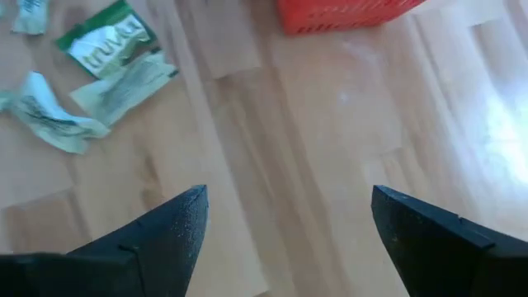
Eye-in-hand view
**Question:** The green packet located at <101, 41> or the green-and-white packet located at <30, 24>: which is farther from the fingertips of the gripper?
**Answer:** The green-and-white packet

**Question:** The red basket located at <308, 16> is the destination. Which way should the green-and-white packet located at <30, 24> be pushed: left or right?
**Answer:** Right

